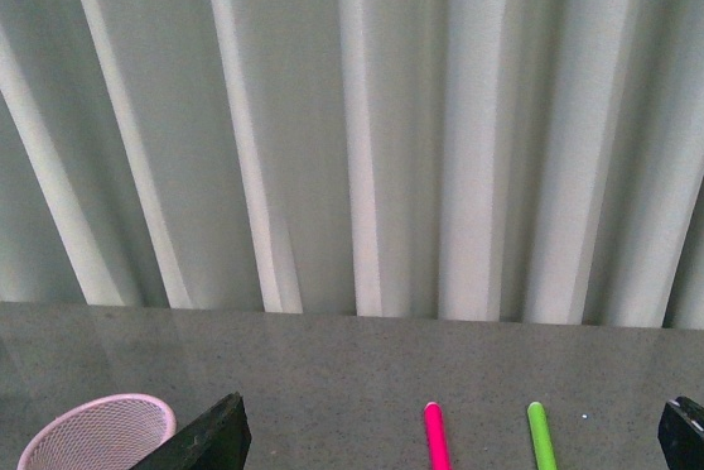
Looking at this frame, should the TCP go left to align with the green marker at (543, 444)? No.
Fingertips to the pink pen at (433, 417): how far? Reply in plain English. The separation between the fingertips and the pink pen at (433, 417) measures 38.2 cm.
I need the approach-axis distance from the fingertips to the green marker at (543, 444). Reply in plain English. For the fingertips to be even with the green marker at (543, 444), the arm must advance 24.1 cm.
